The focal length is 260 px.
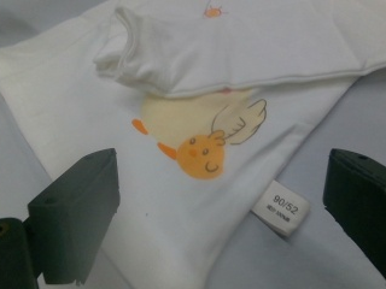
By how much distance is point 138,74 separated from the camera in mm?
189

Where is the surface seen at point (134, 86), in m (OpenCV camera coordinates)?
(-0.043, -0.043, 0.195)

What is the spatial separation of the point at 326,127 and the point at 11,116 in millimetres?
236

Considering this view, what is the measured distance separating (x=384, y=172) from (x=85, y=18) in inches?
11.86

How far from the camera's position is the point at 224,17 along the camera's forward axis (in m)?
0.24

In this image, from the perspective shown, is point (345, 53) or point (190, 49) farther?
point (190, 49)

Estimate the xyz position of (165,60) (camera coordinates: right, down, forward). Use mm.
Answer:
(-21, -67, 208)

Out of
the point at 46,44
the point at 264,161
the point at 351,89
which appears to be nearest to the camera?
the point at 264,161

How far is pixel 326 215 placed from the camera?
13.2 centimetres

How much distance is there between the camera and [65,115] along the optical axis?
0.20 meters

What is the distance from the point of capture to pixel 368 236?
7.5 centimetres

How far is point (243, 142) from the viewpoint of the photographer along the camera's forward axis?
0.530 ft

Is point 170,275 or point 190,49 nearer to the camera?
point 170,275

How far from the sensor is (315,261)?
0.400 feet

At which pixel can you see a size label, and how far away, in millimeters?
[280, 212], 134 millimeters

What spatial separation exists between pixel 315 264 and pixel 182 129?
10.7 centimetres

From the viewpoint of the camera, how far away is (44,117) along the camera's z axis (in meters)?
0.20

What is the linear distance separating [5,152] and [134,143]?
0.327ft
